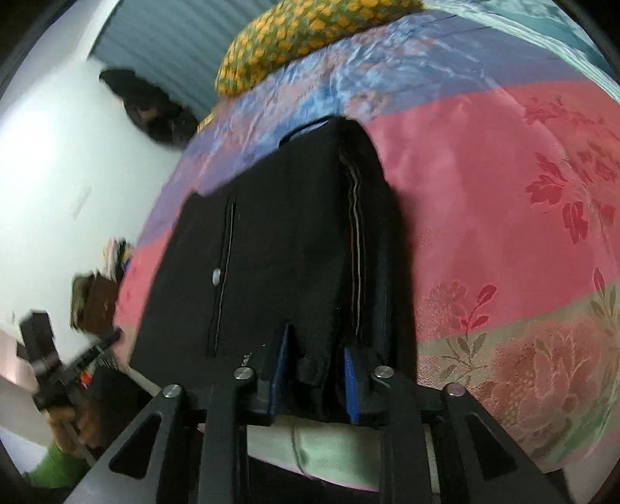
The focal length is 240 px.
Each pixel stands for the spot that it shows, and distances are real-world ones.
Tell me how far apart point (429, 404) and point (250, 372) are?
6.2cm

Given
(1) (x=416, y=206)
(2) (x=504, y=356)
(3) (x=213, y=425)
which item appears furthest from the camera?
(1) (x=416, y=206)

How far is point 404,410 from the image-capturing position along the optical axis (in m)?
0.057

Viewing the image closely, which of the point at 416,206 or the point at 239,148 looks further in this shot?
the point at 239,148

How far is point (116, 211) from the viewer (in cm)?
158.2

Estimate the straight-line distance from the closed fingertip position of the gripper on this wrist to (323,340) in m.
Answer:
0.033

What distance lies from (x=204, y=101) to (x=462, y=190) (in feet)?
9.500

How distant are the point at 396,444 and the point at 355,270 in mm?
79

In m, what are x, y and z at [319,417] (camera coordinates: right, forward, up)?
(0.002, 0.094, -0.068)

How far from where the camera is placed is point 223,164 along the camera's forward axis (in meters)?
0.442

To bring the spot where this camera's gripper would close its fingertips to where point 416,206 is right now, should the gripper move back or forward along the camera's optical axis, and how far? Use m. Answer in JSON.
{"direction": "forward", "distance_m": 0.028}

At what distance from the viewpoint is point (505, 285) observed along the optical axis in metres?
0.102

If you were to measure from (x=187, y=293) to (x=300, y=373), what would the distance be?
5.61 inches

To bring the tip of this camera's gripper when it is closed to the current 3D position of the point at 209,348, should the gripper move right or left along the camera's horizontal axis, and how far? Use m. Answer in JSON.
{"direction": "left", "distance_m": 0.072}

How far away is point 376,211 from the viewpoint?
12.9 centimetres

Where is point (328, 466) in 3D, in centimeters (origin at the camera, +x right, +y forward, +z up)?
(0.9, 11.5, -12.8)

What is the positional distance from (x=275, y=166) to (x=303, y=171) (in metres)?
0.032

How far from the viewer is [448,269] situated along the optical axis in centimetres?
12.6

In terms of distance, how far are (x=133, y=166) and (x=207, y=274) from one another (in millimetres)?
2505

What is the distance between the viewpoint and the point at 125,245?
1.408 meters

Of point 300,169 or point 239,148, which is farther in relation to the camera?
point 239,148

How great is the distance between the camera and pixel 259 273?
13.8 centimetres

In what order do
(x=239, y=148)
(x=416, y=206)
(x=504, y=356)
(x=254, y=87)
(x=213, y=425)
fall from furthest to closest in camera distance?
(x=254, y=87), (x=239, y=148), (x=416, y=206), (x=504, y=356), (x=213, y=425)

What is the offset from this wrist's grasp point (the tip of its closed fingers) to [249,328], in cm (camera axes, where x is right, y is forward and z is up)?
(-3.7, 0.0, 0.2)

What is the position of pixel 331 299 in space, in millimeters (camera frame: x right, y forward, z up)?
(8, 103, -14)

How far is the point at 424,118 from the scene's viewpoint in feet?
0.632

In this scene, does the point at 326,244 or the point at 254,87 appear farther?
the point at 254,87
